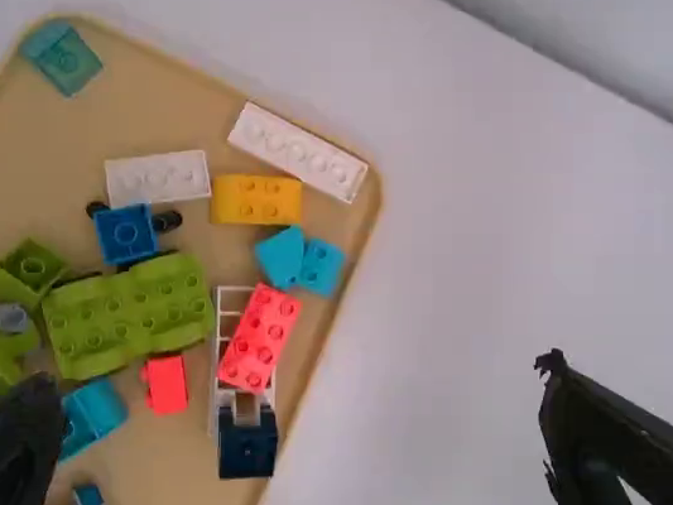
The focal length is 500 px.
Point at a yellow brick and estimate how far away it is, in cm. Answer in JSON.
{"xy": [255, 200], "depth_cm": 32.6}
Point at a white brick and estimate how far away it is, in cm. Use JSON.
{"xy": [299, 152], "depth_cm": 34.1}
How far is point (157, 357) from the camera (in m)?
0.29
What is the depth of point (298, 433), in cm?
33.5
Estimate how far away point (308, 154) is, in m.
0.34
